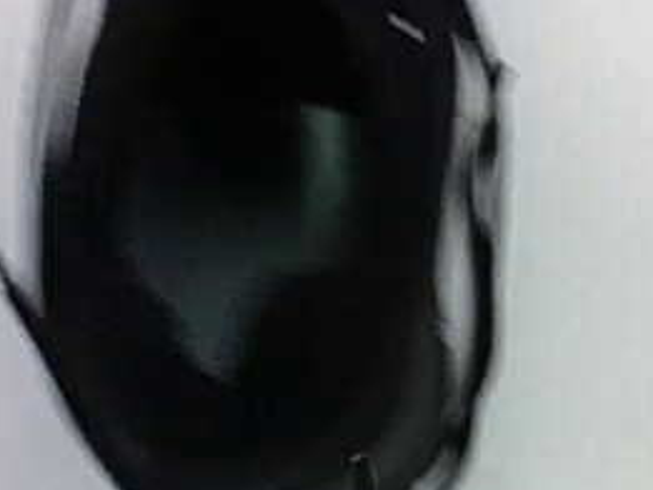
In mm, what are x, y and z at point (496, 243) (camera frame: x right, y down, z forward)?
(48, -1, 236)

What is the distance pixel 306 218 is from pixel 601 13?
15.7cm

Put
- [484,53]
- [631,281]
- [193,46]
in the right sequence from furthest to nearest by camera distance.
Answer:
1. [484,53]
2. [631,281]
3. [193,46]

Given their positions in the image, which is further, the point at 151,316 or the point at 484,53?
the point at 484,53

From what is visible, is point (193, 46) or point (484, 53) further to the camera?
point (484, 53)

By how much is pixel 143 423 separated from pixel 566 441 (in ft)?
0.443

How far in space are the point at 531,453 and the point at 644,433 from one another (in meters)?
0.033

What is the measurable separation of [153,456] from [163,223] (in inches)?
1.51

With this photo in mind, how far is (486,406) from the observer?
0.739ft

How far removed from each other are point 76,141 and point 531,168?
0.457 ft

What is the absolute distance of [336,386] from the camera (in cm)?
13.2

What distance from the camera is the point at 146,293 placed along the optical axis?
0.132 metres

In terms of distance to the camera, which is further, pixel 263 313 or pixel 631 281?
pixel 631 281

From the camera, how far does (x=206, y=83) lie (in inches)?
5.92

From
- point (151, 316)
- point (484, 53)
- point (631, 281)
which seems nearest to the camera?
point (151, 316)

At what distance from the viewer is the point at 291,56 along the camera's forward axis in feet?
0.499

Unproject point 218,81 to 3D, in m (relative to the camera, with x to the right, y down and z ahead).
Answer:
(-0.019, -0.029, 0.150)

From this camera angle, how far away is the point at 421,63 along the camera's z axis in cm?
15.4

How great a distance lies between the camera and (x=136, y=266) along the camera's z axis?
0.136 m

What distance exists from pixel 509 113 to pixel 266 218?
127mm

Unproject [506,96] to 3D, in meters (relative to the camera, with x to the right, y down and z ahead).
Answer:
(0.053, -0.045, 0.247)

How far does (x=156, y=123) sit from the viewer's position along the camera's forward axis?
14.8 centimetres

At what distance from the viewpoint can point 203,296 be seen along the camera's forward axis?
0.430ft
